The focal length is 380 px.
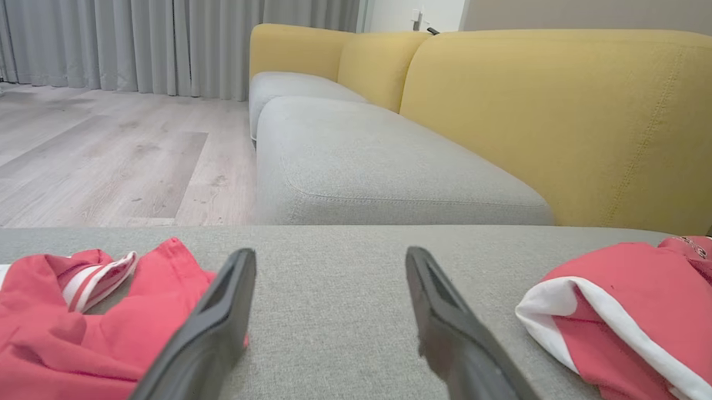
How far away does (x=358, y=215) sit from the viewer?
25.54 inches

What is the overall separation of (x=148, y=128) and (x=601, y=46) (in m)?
2.118

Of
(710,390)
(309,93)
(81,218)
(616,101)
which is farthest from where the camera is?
(309,93)

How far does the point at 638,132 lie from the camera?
2.274ft

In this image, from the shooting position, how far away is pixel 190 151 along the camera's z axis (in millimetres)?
1800

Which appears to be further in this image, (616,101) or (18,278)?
(616,101)

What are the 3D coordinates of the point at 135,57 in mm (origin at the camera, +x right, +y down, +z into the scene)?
(-1785, -1162, 2986)

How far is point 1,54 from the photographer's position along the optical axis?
2687 mm

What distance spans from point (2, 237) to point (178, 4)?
3.259 metres

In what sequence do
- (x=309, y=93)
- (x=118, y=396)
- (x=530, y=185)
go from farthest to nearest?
1. (x=309, y=93)
2. (x=530, y=185)
3. (x=118, y=396)

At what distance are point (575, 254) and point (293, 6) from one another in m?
3.313

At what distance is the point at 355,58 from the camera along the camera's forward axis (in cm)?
227.6

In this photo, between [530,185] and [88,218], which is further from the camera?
[88,218]

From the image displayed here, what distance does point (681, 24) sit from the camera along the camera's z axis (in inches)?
35.93

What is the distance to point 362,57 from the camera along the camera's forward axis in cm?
215.7

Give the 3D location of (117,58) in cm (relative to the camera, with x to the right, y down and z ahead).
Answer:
(-192.2, -115.0, 294.9)

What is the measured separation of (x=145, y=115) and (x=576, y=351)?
2671mm

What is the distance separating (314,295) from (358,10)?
349.0cm

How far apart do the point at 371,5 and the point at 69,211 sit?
8.681ft

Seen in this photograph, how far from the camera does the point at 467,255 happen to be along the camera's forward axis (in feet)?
1.296

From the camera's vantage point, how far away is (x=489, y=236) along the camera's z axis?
17.89 inches

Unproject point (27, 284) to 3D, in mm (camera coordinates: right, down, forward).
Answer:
(-191, 48, 198)

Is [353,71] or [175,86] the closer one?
[353,71]
